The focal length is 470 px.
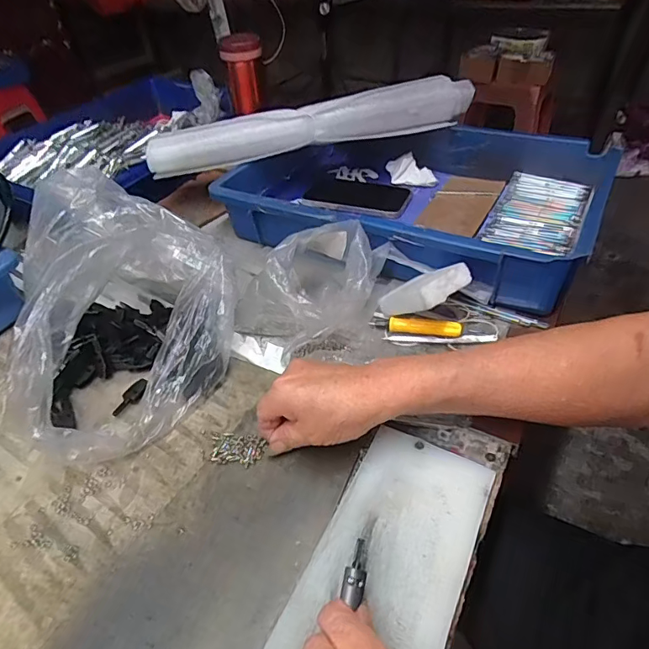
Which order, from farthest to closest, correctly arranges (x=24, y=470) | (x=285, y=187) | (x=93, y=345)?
(x=285, y=187), (x=93, y=345), (x=24, y=470)

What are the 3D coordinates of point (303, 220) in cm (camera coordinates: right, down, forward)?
(-2.4, -11.4, 51.5)

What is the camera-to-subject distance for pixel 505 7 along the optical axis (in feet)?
4.995

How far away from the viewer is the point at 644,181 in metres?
1.753

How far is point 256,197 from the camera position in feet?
1.766

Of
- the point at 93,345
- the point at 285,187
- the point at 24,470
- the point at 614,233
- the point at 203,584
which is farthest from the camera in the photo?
the point at 614,233

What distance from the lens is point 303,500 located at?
0.349 m

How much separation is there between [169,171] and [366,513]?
469 mm

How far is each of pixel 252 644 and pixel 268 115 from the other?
1.824 ft

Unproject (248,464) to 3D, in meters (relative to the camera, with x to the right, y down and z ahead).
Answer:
(-0.061, 0.112, 0.373)

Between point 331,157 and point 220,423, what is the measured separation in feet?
1.598

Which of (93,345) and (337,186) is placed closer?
(93,345)

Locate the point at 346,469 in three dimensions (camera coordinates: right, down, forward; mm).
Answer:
(17, 113, 365)

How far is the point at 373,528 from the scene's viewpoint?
32.1cm

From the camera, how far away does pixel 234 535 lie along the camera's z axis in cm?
33.4

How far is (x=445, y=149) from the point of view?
2.138 feet

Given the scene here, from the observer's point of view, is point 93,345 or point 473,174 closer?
point 93,345

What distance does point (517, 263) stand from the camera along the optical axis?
43.1 cm

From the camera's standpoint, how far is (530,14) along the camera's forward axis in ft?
4.647

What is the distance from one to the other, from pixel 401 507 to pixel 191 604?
0.153 meters

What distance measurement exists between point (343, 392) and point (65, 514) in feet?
0.760

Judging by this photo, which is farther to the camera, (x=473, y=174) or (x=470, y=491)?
(x=473, y=174)

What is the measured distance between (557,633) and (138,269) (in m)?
0.473
